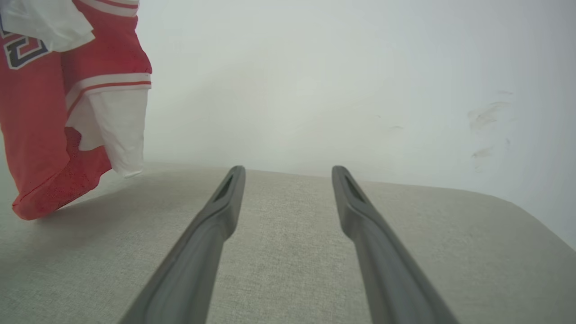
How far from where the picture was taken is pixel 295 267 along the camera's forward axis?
0.241 m

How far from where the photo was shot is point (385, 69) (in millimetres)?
491

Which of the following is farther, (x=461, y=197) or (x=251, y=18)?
(x=251, y=18)

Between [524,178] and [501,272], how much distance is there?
462mm

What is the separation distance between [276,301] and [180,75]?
59.0 centimetres

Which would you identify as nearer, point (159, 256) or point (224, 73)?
point (159, 256)

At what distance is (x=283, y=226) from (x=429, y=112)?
447 millimetres

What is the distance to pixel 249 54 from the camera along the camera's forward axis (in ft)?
1.744

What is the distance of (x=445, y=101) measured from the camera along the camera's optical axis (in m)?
0.492

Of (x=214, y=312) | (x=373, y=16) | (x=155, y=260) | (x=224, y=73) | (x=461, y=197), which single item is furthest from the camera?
(x=224, y=73)

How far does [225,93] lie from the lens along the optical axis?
0.579 m

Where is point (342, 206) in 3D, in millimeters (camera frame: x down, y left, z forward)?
(18, -22, 86)

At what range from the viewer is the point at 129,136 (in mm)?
277

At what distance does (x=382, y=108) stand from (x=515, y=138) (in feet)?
1.053

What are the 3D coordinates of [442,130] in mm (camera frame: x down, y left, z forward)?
(-71, -374, 516)

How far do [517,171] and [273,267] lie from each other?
0.660 m

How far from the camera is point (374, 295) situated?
62 millimetres

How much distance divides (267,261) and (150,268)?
12.9 cm

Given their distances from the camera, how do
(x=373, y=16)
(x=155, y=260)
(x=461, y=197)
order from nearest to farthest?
(x=155, y=260)
(x=461, y=197)
(x=373, y=16)

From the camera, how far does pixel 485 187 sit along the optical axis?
1.796 ft

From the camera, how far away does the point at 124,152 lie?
27.9cm

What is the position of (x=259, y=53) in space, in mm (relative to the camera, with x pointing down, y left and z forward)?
(-257, 64, 527)
